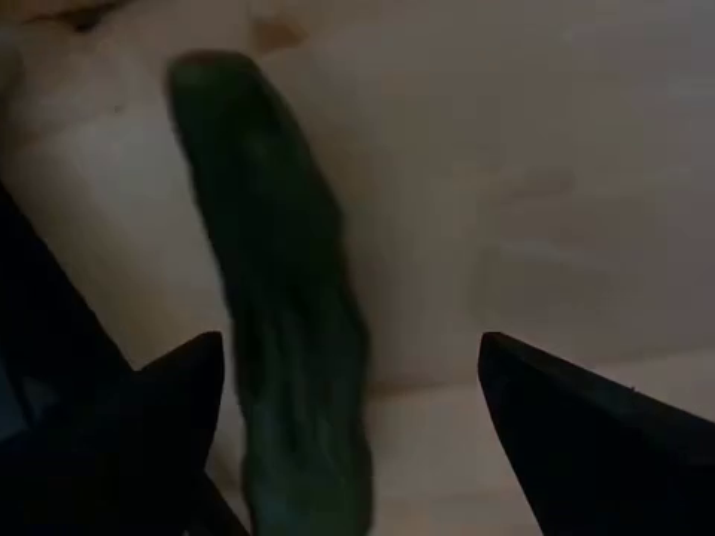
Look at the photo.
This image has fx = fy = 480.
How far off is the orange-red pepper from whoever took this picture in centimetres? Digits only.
No orange-red pepper visible
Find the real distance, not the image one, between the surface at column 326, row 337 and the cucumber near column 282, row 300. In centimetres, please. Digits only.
1.4
